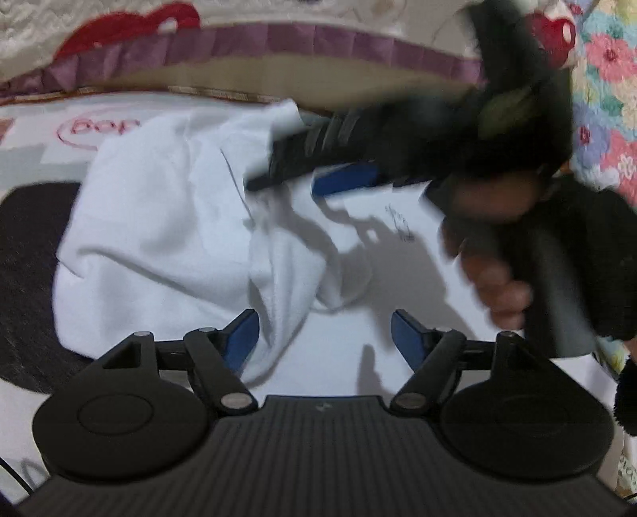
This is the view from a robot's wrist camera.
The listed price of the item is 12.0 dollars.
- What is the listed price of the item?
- 12.0 dollars
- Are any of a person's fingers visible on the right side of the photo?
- Yes, they are.
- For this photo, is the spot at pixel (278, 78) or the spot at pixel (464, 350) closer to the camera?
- Comparing the spot at pixel (278, 78) with the spot at pixel (464, 350), the nearer to the camera is the spot at pixel (464, 350).
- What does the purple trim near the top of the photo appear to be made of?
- Shiny, satin-like fabric
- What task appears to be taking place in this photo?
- Grippers appear to be handling or folding a white cloth.
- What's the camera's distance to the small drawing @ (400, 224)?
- The photo places the small drawing @ (400, 224) at a depth of 0.32 metres.
